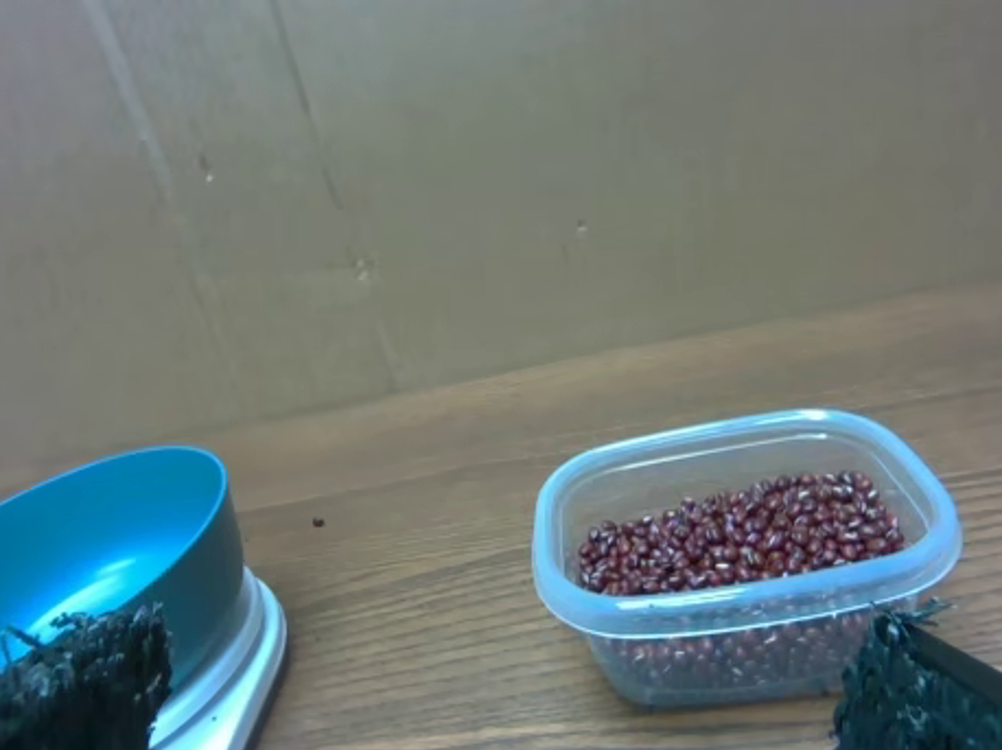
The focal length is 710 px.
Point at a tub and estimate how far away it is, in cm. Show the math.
Pixel: (751, 635)
Opposite edges: (537, 592), (961, 528)
Size in the image = sqrt((961 - 537)**2 + (592 - 528)**2) = 429 px
Physical size ~ 15.3 cm
Distance from the camera = focal length * physical size / size in the image = 710 * 15.3 / 429 = 25.3 cm
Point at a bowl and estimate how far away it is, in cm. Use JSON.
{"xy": [40, 580], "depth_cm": 37.4}
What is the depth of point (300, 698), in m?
0.343
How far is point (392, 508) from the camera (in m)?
0.476
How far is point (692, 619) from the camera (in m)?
0.245
